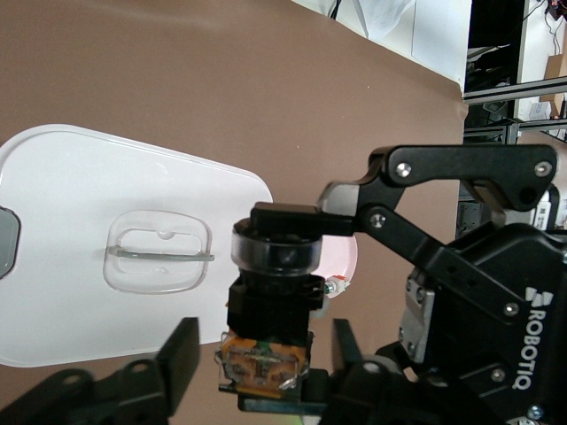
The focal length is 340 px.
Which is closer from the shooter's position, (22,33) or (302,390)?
(302,390)

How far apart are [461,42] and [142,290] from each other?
4.413ft

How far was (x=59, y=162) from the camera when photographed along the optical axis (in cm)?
32.3

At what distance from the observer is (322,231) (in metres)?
0.124

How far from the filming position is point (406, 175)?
12.5cm

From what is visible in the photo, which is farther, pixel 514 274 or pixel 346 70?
pixel 346 70

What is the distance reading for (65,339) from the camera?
1.117ft

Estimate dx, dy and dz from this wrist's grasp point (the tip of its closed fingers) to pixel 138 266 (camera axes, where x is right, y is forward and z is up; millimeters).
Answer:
(-155, 219, 6)

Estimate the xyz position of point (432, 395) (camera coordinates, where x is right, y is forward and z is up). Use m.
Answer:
(0.042, 0.099, -0.052)

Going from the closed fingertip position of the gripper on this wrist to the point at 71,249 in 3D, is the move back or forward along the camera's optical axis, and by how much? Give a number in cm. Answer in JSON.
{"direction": "forward", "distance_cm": 17.2}

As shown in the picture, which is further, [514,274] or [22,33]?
[22,33]

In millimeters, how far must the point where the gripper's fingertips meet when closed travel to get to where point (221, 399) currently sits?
570

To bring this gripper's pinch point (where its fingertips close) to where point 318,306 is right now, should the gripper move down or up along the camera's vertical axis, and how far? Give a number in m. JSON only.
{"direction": "up", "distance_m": 0.030}

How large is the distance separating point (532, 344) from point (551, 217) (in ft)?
0.163

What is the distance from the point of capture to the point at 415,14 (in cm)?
100.0

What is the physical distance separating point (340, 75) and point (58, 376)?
81.5 cm

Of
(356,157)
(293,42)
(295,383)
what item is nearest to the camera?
(295,383)

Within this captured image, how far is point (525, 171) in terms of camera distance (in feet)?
0.392

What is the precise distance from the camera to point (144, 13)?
1.651 ft

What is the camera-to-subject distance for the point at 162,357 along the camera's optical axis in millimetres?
122

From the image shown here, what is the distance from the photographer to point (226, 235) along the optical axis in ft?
1.501

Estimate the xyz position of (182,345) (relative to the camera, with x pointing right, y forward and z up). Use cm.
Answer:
(-4.0, 13.3, -5.1)

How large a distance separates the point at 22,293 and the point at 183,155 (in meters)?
0.211

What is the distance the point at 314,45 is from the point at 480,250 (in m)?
0.719

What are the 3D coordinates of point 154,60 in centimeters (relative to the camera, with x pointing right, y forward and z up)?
(-20.1, 51.9, 23.7)

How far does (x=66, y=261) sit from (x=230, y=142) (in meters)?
0.359

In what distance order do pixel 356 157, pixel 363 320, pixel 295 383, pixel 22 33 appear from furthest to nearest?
pixel 363 320 > pixel 356 157 > pixel 22 33 > pixel 295 383
